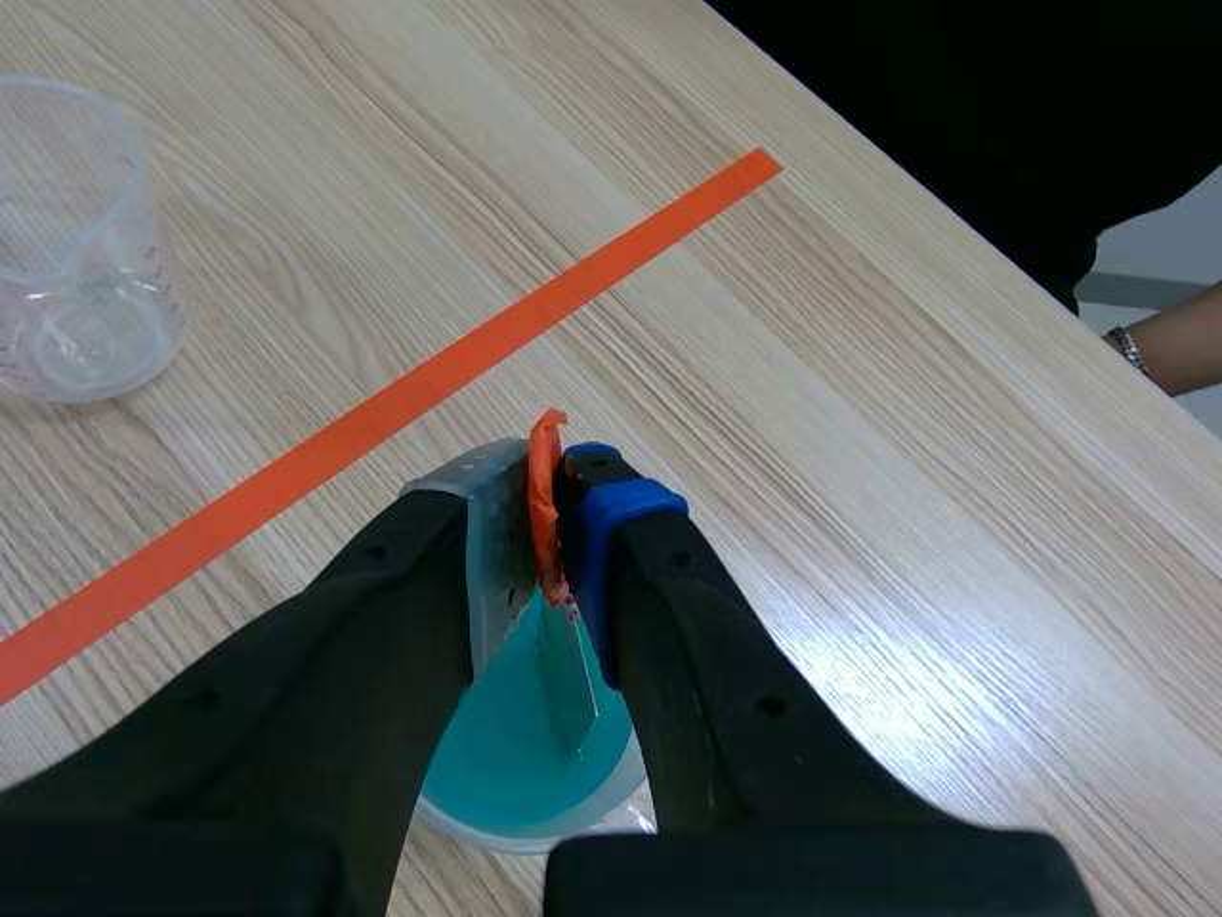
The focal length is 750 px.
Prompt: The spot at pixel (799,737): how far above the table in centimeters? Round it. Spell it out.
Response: twenty-four centimetres

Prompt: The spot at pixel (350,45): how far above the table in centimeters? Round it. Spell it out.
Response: zero centimetres

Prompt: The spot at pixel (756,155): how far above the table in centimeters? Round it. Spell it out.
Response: zero centimetres

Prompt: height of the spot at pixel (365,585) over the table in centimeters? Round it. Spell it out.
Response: twenty-two centimetres

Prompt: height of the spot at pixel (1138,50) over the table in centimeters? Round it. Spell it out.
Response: four centimetres

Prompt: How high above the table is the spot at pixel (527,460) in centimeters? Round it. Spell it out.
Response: nineteen centimetres

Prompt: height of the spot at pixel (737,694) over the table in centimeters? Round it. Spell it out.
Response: twenty-three centimetres

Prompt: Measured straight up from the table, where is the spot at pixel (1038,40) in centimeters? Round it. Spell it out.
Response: three centimetres

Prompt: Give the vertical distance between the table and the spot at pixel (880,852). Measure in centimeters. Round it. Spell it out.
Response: twenty-five centimetres

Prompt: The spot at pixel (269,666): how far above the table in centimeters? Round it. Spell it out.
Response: twenty-three centimetres

